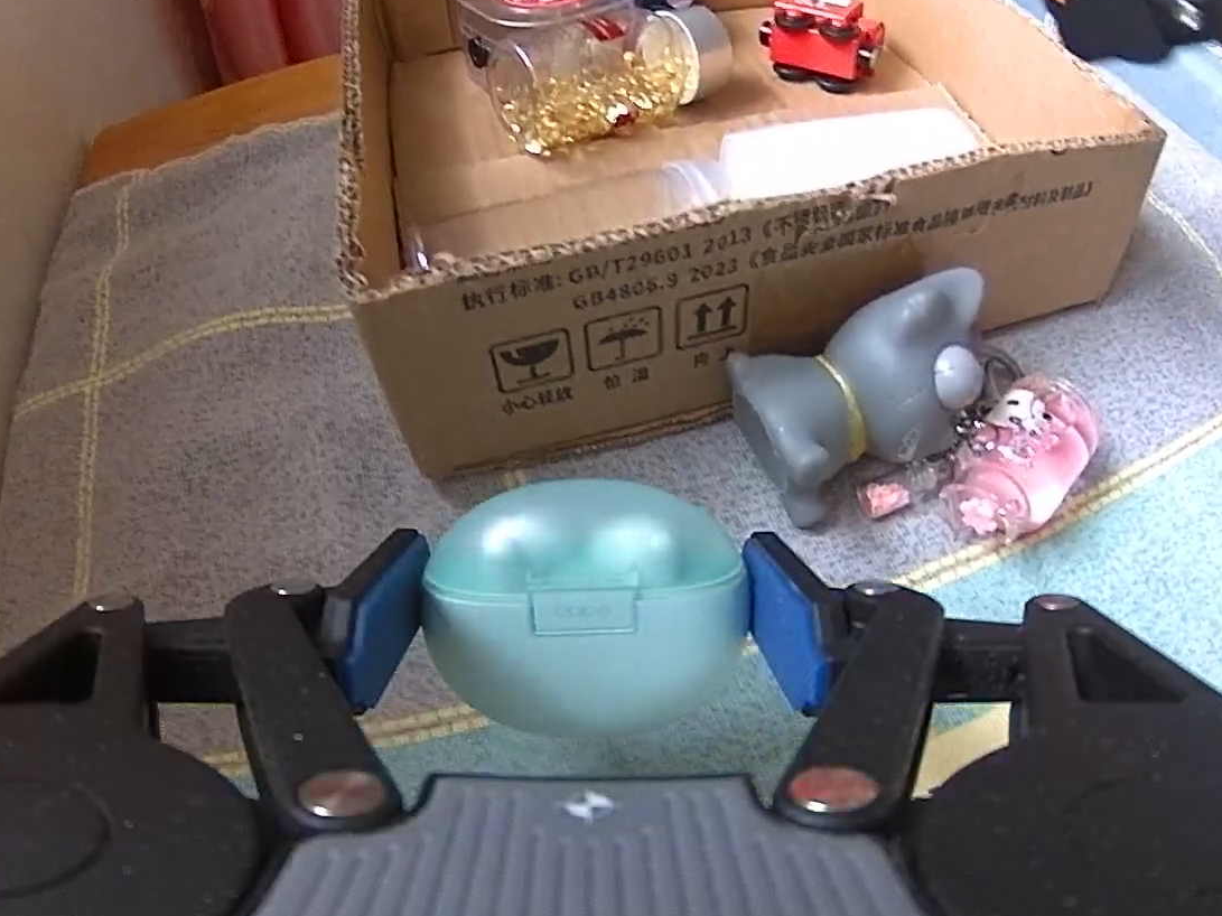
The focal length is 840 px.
the pale blue earbud case depth = 12.8 cm
gripper opening for the pale blue earbud case = 5.4 cm
estimated depth of the red toy car = 33.2 cm
